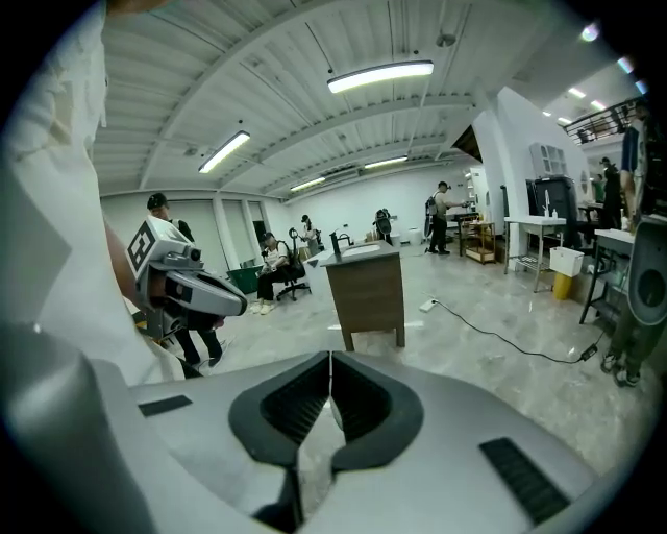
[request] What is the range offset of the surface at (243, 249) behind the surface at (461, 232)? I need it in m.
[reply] about 1.45 meters
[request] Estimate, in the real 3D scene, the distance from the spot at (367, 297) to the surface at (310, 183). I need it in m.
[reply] about 4.33 meters
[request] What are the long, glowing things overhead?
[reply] They are ceiling lights.
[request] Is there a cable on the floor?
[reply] Yes, there is.
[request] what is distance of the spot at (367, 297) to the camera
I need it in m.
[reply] about 1.01 meters
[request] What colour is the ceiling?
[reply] The ceiling is white.
